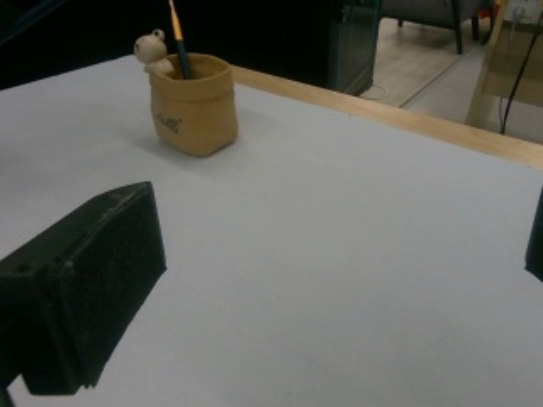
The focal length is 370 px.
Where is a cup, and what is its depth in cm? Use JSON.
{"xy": [194, 105], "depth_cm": 32.5}
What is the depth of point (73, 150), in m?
0.363
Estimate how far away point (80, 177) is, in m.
0.327
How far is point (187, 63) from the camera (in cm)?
35.6
